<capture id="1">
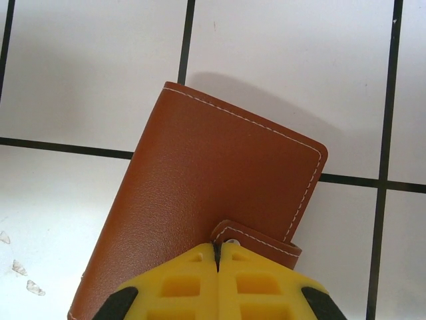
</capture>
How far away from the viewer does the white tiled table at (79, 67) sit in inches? 5.4 inches.
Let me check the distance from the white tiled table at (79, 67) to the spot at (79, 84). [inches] 0.4 inches.
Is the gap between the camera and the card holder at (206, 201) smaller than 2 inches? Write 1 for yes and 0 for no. 0
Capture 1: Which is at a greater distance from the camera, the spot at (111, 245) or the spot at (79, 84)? The spot at (79, 84).
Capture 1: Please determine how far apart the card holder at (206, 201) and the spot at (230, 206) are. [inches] 0.4 inches.
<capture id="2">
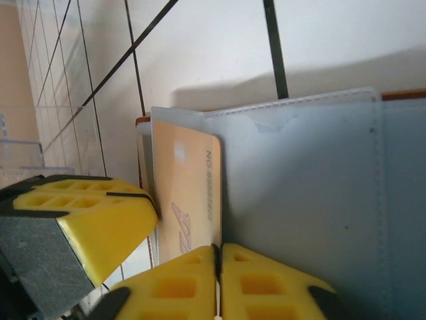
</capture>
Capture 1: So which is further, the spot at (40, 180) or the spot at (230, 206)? The spot at (40, 180).
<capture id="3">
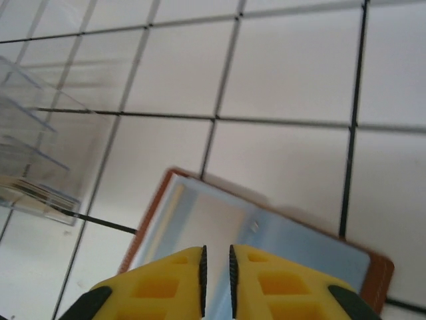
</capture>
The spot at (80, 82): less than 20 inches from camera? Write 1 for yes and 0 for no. 1
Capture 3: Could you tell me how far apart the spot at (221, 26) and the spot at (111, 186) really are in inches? 6.8 inches.
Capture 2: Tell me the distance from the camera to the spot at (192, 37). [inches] 4.4 inches.
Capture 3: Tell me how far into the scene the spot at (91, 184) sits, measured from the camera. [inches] 9.3 inches.
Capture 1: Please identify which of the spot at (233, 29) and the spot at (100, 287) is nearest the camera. The spot at (100, 287).
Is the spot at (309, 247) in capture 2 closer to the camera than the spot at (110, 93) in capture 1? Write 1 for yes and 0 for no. 1
